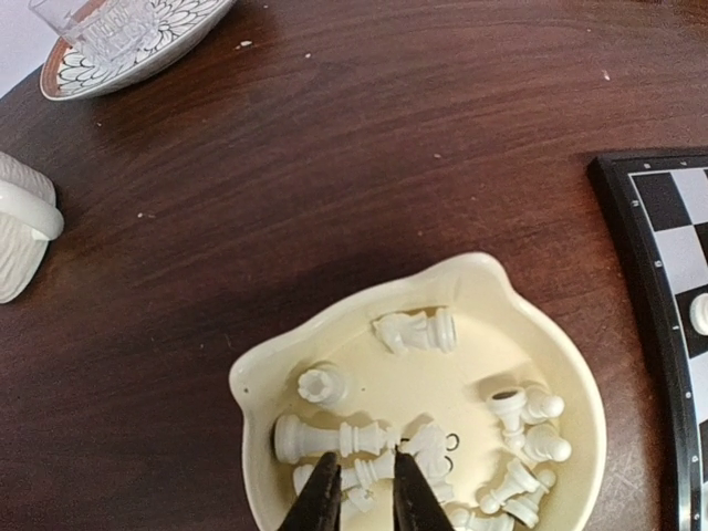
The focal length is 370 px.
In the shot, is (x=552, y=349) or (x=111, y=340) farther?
(x=111, y=340)

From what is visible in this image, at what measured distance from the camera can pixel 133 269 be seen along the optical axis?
0.590 ft

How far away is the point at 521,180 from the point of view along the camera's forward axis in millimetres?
173

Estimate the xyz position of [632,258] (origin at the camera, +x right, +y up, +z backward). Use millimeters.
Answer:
(127, 8, -145)

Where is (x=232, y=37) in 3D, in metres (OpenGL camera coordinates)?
(-0.098, 0.178, -0.227)

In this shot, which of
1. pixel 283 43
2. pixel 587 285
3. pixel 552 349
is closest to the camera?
pixel 552 349

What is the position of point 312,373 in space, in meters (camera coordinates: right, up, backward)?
(-0.017, -0.033, -0.121)

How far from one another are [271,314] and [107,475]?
13.3 cm

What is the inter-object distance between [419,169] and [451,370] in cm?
9.8

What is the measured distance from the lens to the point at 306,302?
16.6 centimetres

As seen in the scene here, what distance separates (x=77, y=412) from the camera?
16.0cm

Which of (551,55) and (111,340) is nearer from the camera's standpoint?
(111,340)

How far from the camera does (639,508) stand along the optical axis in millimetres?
121

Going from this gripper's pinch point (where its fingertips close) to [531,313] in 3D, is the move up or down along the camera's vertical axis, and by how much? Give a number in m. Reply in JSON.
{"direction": "up", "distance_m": 0.040}

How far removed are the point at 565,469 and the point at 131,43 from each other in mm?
384

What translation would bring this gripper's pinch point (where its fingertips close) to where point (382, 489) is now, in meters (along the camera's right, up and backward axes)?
(0.006, -0.029, -0.034)

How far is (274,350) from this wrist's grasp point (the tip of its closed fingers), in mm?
44

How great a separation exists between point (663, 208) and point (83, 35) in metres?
0.393

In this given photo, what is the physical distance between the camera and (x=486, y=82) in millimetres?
192

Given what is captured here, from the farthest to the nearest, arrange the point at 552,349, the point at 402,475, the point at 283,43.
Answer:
the point at 283,43 > the point at 552,349 > the point at 402,475

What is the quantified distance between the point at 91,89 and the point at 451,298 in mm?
251

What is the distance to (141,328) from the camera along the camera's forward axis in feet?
0.558

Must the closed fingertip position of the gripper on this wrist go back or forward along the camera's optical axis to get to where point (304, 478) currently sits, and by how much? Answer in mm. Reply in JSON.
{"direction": "forward", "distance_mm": 28}

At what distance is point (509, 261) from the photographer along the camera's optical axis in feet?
0.531

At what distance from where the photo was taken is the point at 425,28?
210 millimetres

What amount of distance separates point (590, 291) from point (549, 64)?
150mm

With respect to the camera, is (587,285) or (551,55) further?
(551,55)
